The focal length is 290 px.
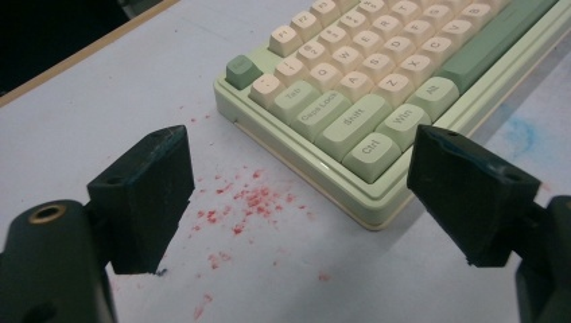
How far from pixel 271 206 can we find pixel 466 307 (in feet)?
0.32

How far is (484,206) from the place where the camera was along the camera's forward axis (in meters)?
0.07

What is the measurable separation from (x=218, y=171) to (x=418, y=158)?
0.13 m

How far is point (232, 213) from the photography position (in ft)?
0.55

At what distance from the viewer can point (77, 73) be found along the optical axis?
1.090 feet

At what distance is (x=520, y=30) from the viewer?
160mm

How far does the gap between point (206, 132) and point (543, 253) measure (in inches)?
7.63

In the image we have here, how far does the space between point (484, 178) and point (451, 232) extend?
20 millimetres

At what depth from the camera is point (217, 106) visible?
0.713 ft

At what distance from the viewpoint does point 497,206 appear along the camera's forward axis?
69 millimetres

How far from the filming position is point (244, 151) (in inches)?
7.60

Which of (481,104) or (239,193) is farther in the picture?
(239,193)

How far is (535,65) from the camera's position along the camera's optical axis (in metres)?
0.17

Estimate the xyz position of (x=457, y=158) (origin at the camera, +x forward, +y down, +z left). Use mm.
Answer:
(81, -1, -48)

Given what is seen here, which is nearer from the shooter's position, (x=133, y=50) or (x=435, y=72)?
(x=435, y=72)

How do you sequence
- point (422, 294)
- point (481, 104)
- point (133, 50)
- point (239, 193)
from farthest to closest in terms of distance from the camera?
point (133, 50) → point (239, 193) → point (481, 104) → point (422, 294)

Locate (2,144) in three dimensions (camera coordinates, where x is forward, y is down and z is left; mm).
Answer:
(277, -17, 271)

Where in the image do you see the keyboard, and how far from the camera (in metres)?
[377,86], 0.155 metres
